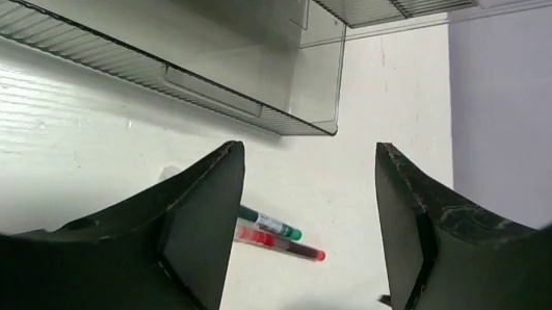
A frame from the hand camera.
Tell me whether the ribbed drawers at pixel (237, 58) is left or right of the end effector. Answer in JSON. Answer: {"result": "left"}
How far does the camera sit from the ribbed drawers at pixel (237, 58)? (in mm) Answer in JSON. Answer: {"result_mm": 310}
